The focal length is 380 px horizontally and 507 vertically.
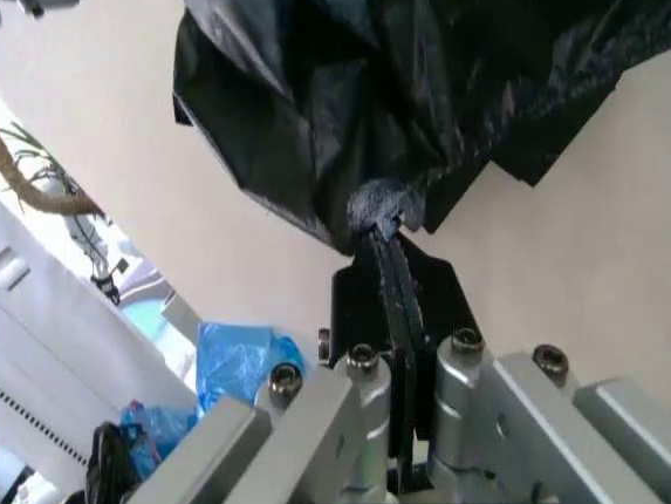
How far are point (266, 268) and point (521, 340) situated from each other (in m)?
0.354

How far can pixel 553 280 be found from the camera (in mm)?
422

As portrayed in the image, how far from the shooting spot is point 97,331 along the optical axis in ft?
3.402

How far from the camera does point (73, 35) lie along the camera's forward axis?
1.502ft

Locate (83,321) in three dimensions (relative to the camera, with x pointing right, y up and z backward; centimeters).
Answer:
(-67.9, -14.1, -102.4)

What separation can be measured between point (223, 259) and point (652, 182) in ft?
1.688

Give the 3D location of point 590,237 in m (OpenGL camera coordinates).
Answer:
(0.259, 0.011, -0.382)

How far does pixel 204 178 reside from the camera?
1.671 ft

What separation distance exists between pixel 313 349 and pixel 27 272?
84.1 centimetres

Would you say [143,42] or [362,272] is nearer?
[362,272]

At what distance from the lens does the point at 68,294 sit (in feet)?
3.345

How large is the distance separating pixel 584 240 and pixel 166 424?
86.5 centimetres

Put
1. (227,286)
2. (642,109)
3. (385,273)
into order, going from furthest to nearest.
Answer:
(227,286)
(642,109)
(385,273)

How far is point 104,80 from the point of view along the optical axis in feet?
1.557

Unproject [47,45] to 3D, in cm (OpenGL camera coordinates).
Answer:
(-36.0, 19.4, -47.5)

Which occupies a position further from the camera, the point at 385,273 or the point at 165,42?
the point at 165,42

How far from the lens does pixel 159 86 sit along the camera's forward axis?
1.511 ft

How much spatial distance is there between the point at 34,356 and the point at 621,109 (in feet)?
3.945

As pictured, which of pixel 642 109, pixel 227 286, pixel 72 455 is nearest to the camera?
pixel 642 109

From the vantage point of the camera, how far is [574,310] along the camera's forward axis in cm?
42.9

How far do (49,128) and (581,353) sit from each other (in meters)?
0.737

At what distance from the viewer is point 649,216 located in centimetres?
35.0

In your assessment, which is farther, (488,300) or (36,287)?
(36,287)
